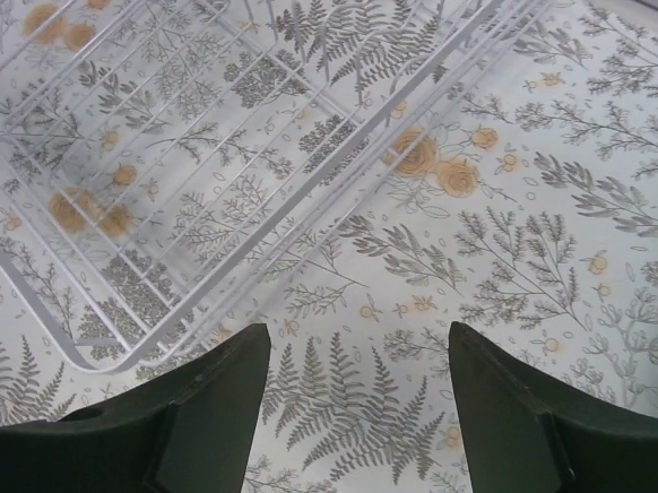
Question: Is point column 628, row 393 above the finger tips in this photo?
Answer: No.

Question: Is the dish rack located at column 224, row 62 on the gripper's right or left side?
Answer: Going by the photo, left.

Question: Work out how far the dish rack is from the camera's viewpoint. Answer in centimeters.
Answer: Maybe 37.6 cm.

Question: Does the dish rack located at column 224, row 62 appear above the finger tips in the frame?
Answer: Yes.

